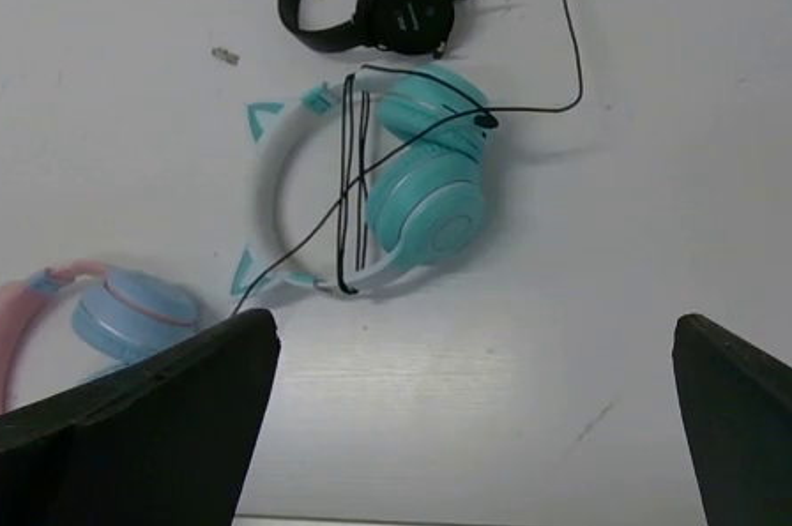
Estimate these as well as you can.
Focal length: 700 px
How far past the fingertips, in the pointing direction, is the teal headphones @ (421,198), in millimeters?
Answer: 236
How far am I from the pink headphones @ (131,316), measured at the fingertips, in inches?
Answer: 16.6
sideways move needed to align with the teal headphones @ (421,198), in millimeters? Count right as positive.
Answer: -47
